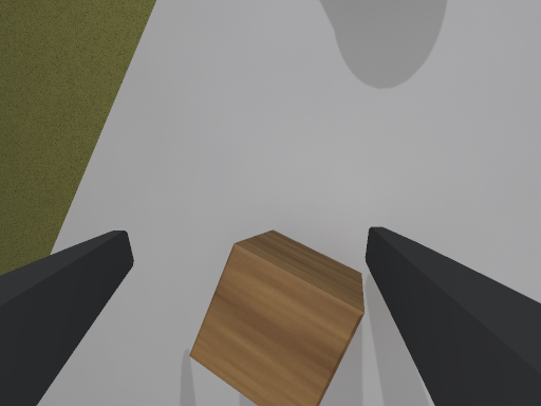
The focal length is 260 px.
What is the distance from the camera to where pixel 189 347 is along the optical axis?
0.142 metres

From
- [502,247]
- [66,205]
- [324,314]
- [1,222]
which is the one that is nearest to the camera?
[324,314]

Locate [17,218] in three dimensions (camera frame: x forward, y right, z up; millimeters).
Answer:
(1436, -1403, -85)

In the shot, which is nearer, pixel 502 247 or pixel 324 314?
pixel 324 314

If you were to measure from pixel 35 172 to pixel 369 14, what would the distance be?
5.977 feet

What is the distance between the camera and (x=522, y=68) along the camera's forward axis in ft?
0.314

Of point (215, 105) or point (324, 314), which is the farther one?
point (215, 105)

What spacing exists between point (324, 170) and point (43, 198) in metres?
1.745

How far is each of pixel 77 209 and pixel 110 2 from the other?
1535 mm

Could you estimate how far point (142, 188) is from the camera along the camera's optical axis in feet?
0.498

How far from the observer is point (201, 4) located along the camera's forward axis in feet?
0.454

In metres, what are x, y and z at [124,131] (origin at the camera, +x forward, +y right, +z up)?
(0.156, -0.088, 0.043)

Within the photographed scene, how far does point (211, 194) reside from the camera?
137 millimetres

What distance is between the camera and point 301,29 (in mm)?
121

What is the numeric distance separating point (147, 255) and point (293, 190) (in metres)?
0.094

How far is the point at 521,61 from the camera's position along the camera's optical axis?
96 mm

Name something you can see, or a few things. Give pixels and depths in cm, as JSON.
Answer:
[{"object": "block", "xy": [280, 320], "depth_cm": 8.0}]

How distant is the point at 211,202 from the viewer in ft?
0.450
